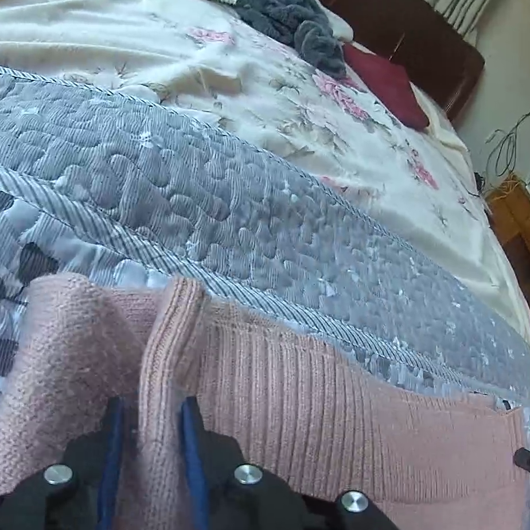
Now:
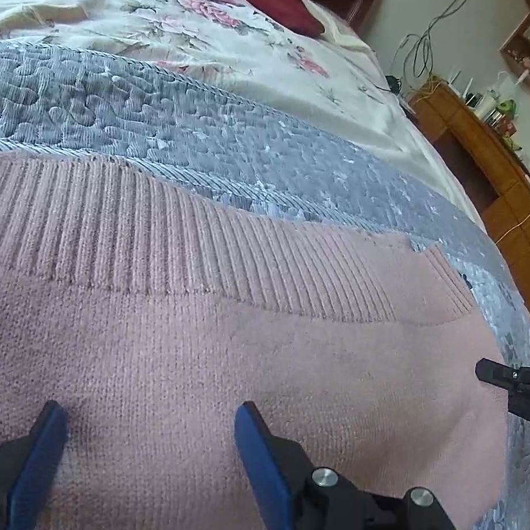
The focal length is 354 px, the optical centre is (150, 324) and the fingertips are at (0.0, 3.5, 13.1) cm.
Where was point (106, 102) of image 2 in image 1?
[286, 228]
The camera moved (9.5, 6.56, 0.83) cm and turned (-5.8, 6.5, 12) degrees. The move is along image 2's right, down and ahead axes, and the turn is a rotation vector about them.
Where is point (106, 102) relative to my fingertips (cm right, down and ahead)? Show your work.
In image 1: (286, 228)
Lens distortion: too large to triangulate
Estimated depth ≈ 25.2 cm
Right of the camera ≈ -3.7 cm
Down from the camera ≈ -18.6 cm
From the fingertips = (right, down, depth) − fingertips = (-3.7, -18.6, 25.2) − (0.0, 3.5, 13.1) = (-3.7, -22.1, 12.1) cm
Is that point where the fingertips would close? no
